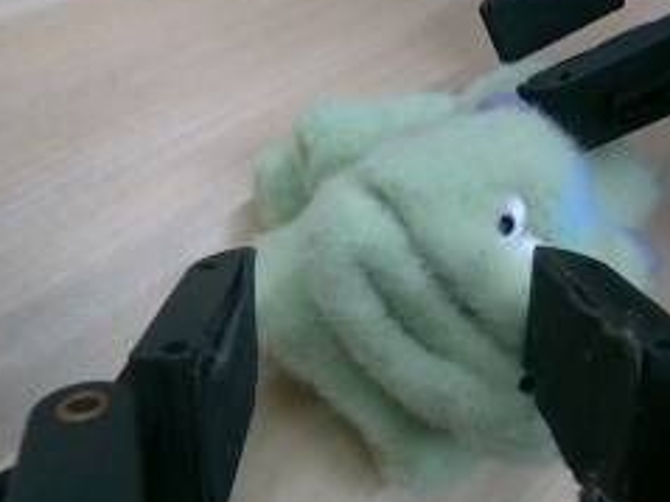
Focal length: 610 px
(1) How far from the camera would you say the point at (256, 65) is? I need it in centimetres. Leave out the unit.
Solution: 17.9
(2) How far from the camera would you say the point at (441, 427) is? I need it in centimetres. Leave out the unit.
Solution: 12.4
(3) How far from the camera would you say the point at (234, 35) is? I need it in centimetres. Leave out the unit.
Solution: 18.1
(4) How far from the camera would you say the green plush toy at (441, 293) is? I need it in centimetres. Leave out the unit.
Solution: 11.7
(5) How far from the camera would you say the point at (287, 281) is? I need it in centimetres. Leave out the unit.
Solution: 10.9
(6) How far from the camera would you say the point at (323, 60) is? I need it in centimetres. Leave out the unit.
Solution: 19.0
